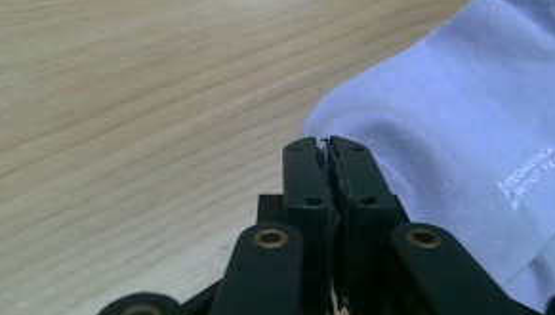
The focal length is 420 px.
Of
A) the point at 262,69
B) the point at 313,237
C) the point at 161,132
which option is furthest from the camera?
the point at 262,69

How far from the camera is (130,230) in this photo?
16.8cm

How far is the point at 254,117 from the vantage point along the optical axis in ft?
0.652

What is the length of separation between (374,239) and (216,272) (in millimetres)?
101

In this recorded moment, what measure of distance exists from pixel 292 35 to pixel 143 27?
79 mm

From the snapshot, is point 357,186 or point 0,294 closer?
point 357,186

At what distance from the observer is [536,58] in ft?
0.527

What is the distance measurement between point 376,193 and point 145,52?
16.4 centimetres

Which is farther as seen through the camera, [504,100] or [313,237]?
[504,100]

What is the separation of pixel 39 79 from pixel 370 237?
0.180 metres

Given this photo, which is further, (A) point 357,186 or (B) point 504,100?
(B) point 504,100

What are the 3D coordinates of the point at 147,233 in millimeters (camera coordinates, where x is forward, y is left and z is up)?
(168, 52, -31)

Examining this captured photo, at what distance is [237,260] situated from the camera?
67 millimetres

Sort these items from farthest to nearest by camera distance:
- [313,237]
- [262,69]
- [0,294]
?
[262,69]
[0,294]
[313,237]

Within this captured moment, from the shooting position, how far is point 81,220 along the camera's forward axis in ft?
0.547

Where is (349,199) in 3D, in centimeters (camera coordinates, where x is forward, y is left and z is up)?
(8.0, -1.4, -0.8)

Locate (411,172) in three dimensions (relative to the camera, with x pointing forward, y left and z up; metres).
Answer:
(0.116, -0.038, -0.004)

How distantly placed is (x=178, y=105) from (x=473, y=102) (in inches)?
5.03

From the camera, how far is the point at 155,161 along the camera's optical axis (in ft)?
0.598

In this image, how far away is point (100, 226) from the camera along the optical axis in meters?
0.167

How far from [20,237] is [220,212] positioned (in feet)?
0.254

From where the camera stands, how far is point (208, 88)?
203 mm

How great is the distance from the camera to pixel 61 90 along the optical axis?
0.629ft
